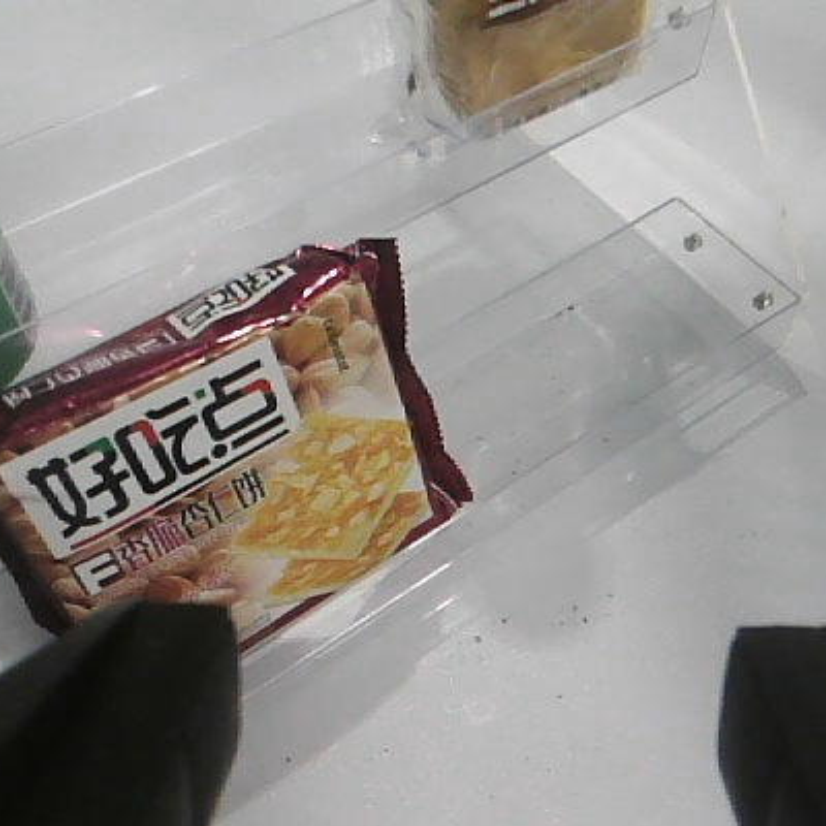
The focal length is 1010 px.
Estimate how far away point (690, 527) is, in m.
0.406
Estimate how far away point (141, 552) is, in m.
0.299
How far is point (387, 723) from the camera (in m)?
0.358
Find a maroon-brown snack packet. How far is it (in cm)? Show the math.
Location: (240, 453)
Edge pixels: (12, 574), (417, 375)
Span in pixels = √((417 - 12)² + (574 - 375)²) = 451 px
True span ≈ 13.6 cm
Depth = focal length · true span / span in pixels = 1010 · 13.6 / 451 = 30.5 cm
